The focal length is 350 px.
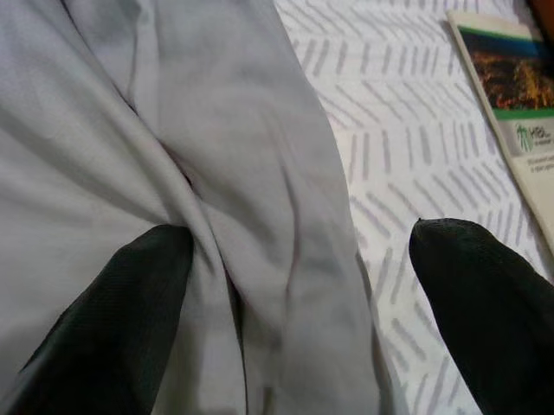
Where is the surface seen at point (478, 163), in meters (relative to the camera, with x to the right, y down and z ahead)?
(0.148, -0.032, 0.259)

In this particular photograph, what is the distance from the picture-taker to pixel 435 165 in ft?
0.777

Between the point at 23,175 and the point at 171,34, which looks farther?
the point at 171,34

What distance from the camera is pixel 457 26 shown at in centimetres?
29.8

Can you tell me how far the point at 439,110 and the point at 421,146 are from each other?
0.139 ft

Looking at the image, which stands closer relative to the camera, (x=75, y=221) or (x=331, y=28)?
(x=75, y=221)

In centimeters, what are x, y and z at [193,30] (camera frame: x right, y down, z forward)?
(-3.1, -6.3, 12.4)

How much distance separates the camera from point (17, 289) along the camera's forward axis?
9.2 cm

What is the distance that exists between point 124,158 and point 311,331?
3.16 inches

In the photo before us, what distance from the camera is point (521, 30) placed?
34.9cm

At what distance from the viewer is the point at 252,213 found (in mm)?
112

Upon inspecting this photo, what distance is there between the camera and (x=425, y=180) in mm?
228

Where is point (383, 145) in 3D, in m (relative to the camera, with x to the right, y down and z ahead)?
(0.065, -0.039, 0.220)

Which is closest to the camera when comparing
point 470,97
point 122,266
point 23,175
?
point 122,266

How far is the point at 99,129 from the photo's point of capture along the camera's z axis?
10.2 cm

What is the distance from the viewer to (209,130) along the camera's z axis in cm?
11.4

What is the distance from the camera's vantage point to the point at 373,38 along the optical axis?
0.248m

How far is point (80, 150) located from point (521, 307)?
0.112 m

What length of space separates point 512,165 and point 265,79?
229mm

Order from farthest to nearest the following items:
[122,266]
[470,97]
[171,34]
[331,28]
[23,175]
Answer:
[470,97]
[331,28]
[171,34]
[23,175]
[122,266]

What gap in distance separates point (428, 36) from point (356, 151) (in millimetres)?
147

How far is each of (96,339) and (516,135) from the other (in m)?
0.334
